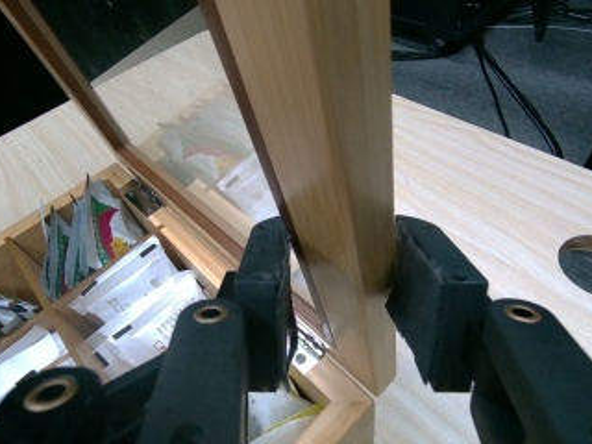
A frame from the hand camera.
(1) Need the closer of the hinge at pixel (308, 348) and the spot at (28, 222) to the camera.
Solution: the hinge at pixel (308, 348)
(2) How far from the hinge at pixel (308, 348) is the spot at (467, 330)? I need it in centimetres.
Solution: 11.1 centimetres
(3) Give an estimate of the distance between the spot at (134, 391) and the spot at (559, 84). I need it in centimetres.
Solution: 170.5 centimetres
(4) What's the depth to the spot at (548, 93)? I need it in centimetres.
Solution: 135.6 centimetres
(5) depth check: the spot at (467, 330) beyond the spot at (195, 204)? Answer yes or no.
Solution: no
